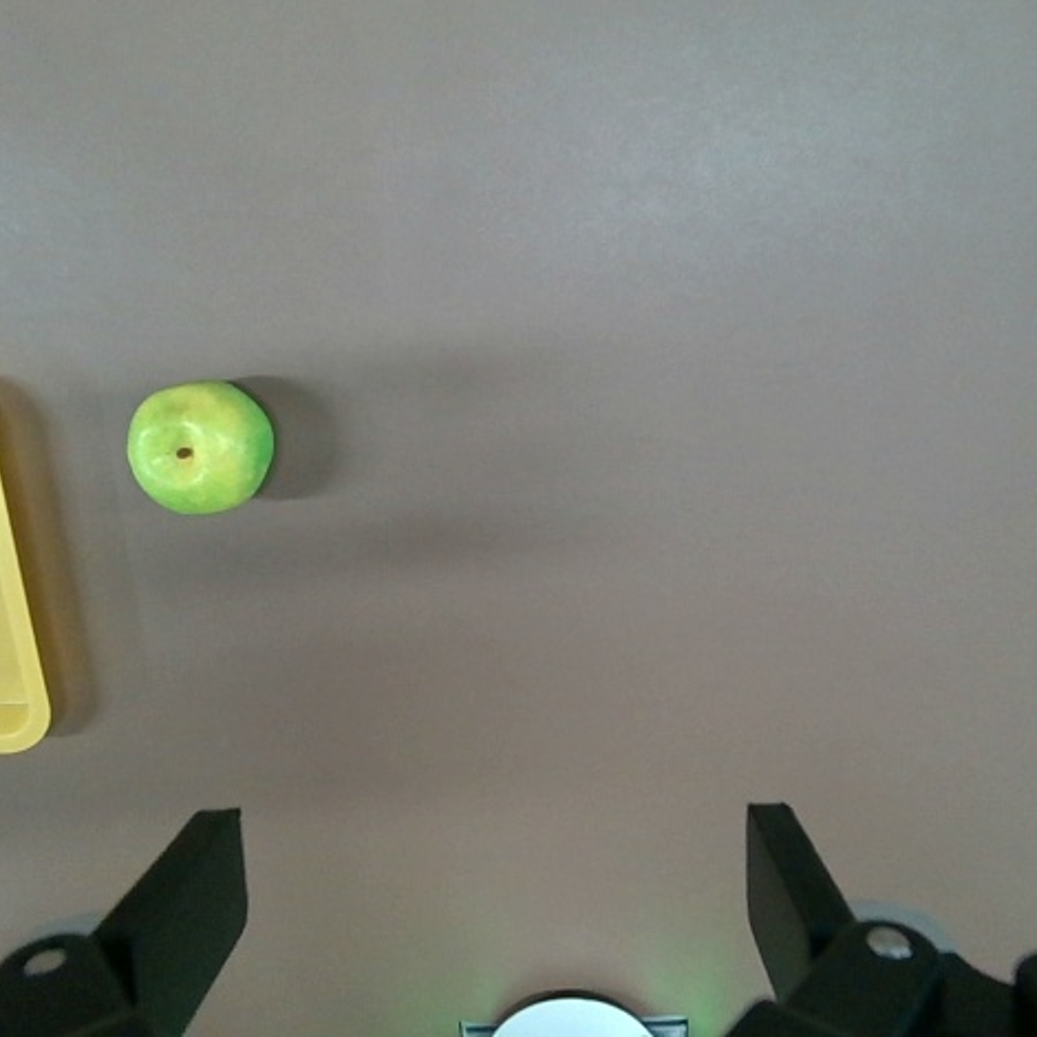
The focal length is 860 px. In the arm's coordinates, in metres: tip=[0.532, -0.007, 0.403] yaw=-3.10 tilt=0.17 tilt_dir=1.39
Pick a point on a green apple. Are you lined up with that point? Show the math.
Green apple: pixel (201, 435)
Where the gripper would land: (551, 429)
Error right in the image ≈ -0.199 m
Error up in the image ≈ 0.010 m
Image right, in the arm's axes = (cos(yaw), sin(yaw)) = (cos(-3.10), sin(-3.10)) = (-0.999, -0.042)
Image up, in the arm's axes = (-sin(yaw), cos(yaw)) = (0.042, -0.999)
Move = error right * image right + error up * image up = -0.199 * (-0.999, -0.042) + 0.010 * (0.042, -0.999) = (0.199, -0.002) m
Target = tip + move = (0.532, -0.007) + (0.199, -0.002) = (0.731, -0.009) m
Length of the move = sqrt(0.199^2 + (-0.002)^2) = 0.199 m
Lined up (within 0.02 m)? 0.199 >= 0.02, so no
